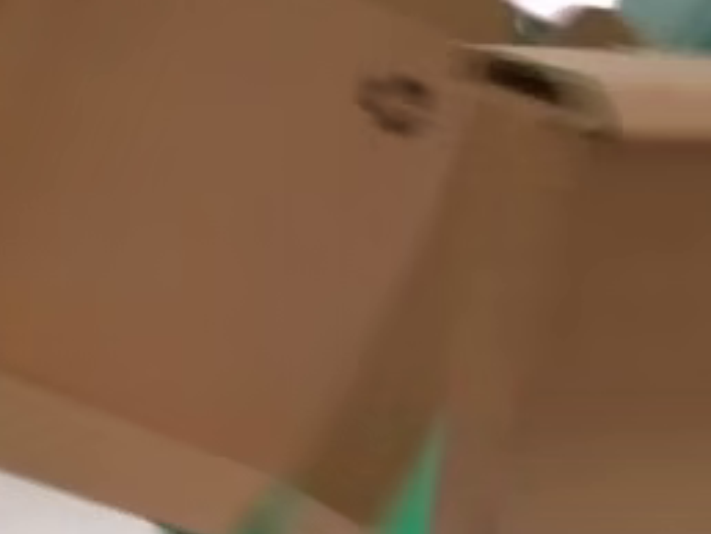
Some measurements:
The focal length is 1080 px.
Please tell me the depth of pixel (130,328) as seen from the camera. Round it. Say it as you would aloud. Forty-seven centimetres
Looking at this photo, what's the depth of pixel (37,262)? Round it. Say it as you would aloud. Forty-five centimetres
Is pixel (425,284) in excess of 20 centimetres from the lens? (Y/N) Y
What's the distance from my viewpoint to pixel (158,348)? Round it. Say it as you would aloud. Forty-seven centimetres
